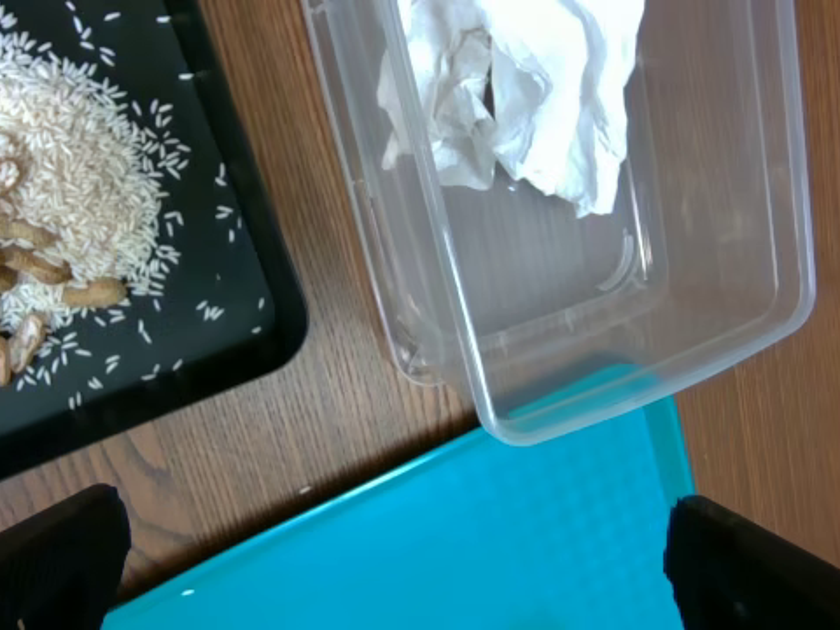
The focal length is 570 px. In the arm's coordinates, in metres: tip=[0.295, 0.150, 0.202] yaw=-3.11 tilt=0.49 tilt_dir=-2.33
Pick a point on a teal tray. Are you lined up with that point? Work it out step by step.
Teal tray: at (504, 536)
Spot straight below the gripper: (253, 335)
Error right in the picture ~ 0.150 m
Error up in the picture ~ -0.134 m
Picture right, in the arm's axes = (cos(yaw), sin(yaw)) = (cos(-3.11), sin(-3.11)) = (-1.000, -0.032)
Picture up, in the arm's axes = (-sin(yaw), cos(yaw)) = (0.032, -1.000)
Move = error right * picture right + error up * picture up = 0.150 * (-1.000, -0.032) + (-0.134) * (0.032, -1.000) = (-0.154, 0.129) m
New position = tip + move = (0.295, 0.150) + (-0.154, 0.129) = (0.141, 0.279) m
Length of the move = sqrt((-0.154)**2 + 0.129**2) = 0.201 m
Lined up (within 0.02 m)? 0.201 >= 0.02, so no
